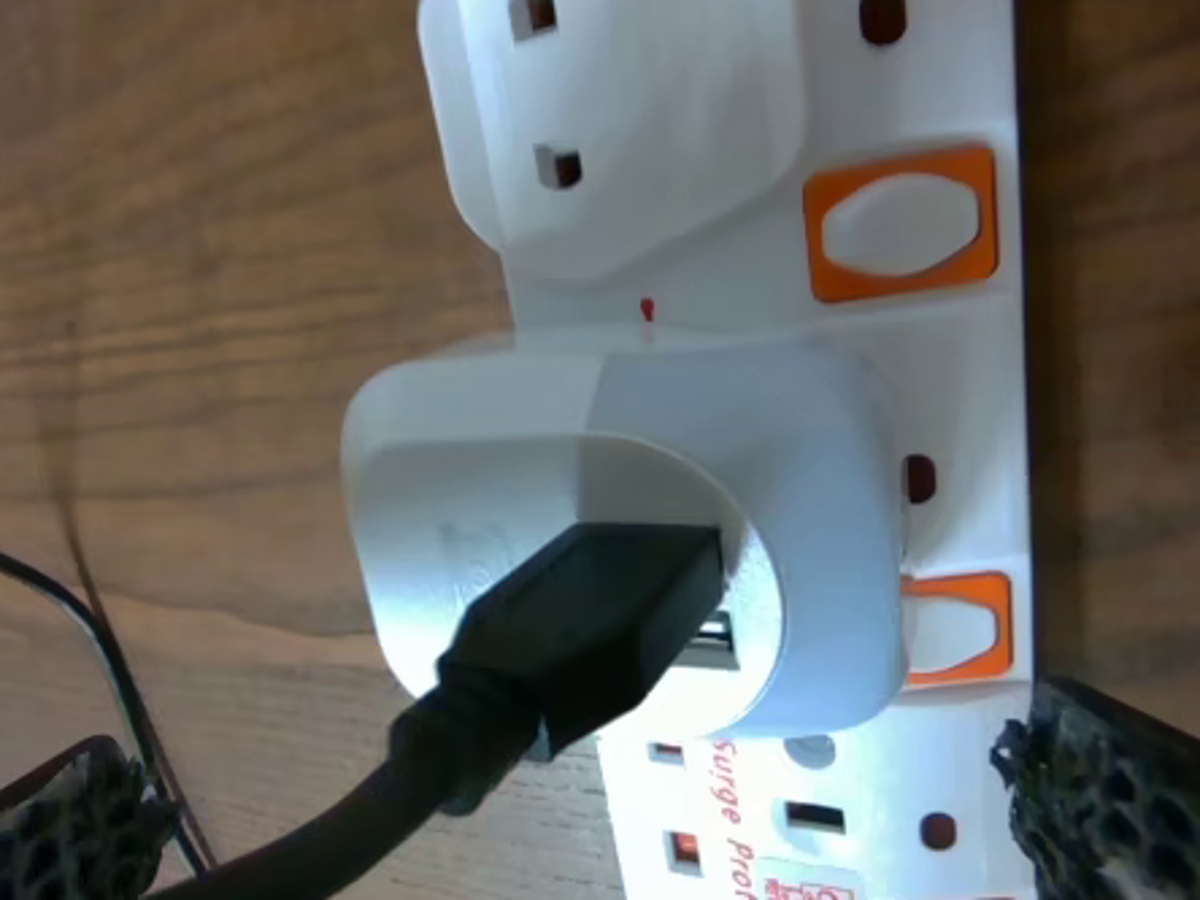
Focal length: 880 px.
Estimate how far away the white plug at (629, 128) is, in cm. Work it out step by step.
Real size ≈ 4.6 cm
Opposite edges: (441, 128), (804, 128)
Size in the image = 804 − 441 = 363 px
Depth = focal length × real size ÷ size in the image = 880 × 4.6 ÷ 363 = 11.2 cm
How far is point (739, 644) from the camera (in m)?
0.092
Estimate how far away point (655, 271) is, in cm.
11.1
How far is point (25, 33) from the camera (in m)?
0.184
